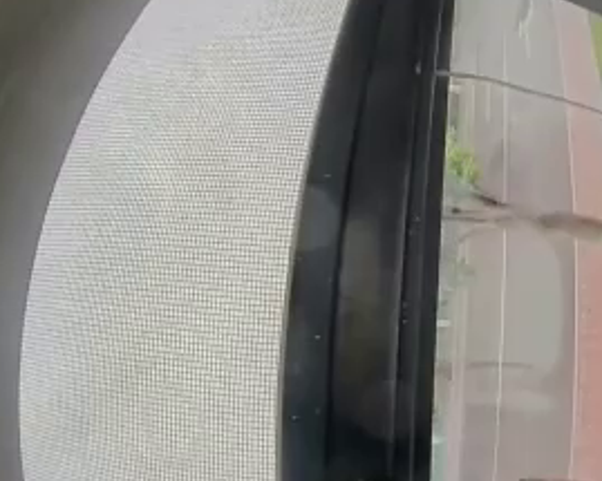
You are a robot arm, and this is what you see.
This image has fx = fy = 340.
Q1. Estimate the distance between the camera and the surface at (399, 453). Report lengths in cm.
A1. From where the picture was taken, the surface at (399, 453) is about 8.9 centimeters away.

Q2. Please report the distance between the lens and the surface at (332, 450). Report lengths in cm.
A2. Along the camera's viewing axis, the surface at (332, 450) is 9.4 centimeters out.

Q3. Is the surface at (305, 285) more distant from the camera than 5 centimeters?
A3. Yes.

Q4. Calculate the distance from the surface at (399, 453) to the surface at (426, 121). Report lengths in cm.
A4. Straight-line distance, the surface at (399, 453) to the surface at (426, 121): 11.6 centimeters.

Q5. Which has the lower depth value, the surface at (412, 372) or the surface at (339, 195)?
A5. Of the surface at (412, 372) and the surface at (339, 195), nearest the camera position is the surface at (412, 372).

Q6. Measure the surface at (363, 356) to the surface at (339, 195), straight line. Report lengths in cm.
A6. The distance separating the surface at (363, 356) and the surface at (339, 195) is roughly 5.4 centimeters.

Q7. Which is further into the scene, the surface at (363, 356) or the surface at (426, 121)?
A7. Of the surface at (363, 356) and the surface at (426, 121), the more distant from the viewpoint is the surface at (426, 121).

